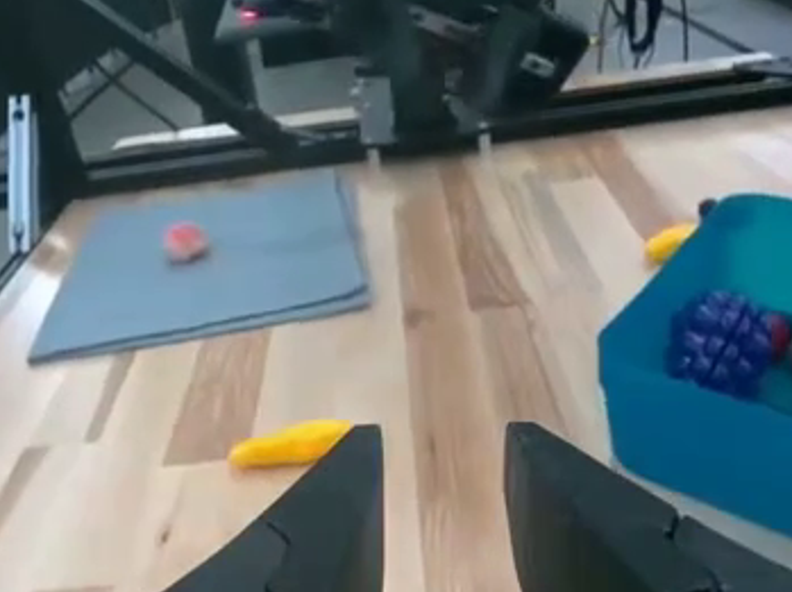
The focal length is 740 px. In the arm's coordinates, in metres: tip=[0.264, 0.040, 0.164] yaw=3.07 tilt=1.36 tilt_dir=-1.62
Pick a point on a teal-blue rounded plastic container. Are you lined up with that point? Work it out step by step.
Teal-blue rounded plastic container: pixel (747, 454)
Spot straight below the gripper: below the picture
Error right in the picture ~ 0.125 m
Error up in the picture ~ 0.135 m
Picture right, in the arm's axes = (cos(yaw), sin(yaw)) = (cos(3.07), sin(3.07)) = (-0.997, 0.072)
Picture up, in the arm's axes = (-sin(yaw), cos(yaw)) = (-0.072, -0.997)
Move = error right * picture right + error up * picture up = 0.125 * (-0.997, 0.072) + 0.135 * (-0.072, -0.997) = (-0.134, -0.126) m
Goal = tip + move = (0.264, 0.040) + (-0.134, -0.126) = (0.130, -0.086) m
Distance to move = sqrt((-0.134)**2 + (-0.126)**2) = 0.184 m
Lined up (within 0.02 m)? 0.184 >= 0.02, so no
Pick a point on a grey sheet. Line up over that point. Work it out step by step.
Grey sheet: pixel (277, 273)
Spot straight below the gripper: below the picture
Error right in the picture ~ -0.101 m
Error up in the picture ~ 0.393 m
Picture right, in the arm's axes = (cos(yaw), sin(yaw)) = (cos(3.07), sin(3.07)) = (-0.997, 0.072)
Picture up, in the arm's axes = (-sin(yaw), cos(yaw)) = (-0.072, -0.997)
Move = error right * picture right + error up * picture up = -0.101 * (-0.997, 0.072) + 0.393 * (-0.072, -0.997) = (0.072, -0.399) m
Goal = tip + move = (0.264, 0.040) + (0.072, -0.399) = (0.336, -0.359) m
Distance to move = sqrt(0.072**2 + (-0.399)**2) = 0.405 m
Lined up before the move (within 0.02 m)? 0.405 >= 0.02, so no
